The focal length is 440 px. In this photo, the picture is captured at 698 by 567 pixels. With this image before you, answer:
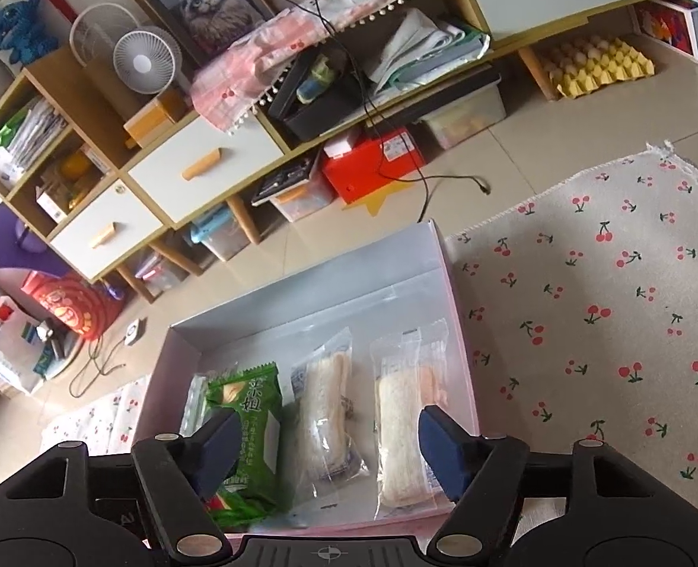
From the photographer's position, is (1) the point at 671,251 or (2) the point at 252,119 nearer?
(1) the point at 671,251

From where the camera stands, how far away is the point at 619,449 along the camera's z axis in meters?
0.178

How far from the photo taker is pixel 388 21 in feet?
2.975

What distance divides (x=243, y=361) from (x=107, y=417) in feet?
0.682

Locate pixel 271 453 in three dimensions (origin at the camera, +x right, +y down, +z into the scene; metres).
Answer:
(-0.048, 0.105, 0.258)

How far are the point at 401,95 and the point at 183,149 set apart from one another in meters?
0.518

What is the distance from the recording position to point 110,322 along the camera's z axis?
1.405 meters

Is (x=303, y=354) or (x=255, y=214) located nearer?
(x=303, y=354)

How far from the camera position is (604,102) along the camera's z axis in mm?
856

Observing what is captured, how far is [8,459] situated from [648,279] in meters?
2.033

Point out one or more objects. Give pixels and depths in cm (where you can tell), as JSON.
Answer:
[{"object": "green snack package", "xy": [248, 423]}, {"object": "cherry-print cloth", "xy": [655, 315], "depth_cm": 20.9}]

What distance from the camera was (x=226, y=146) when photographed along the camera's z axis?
977 mm

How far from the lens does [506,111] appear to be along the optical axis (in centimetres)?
100.8

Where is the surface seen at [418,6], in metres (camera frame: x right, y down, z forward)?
(0.172, -0.668, 0.907)

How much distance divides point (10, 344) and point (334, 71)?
157.9 centimetres

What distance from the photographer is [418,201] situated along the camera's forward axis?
0.962m

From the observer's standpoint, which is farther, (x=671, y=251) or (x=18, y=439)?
(x=18, y=439)

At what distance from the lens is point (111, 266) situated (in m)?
1.189
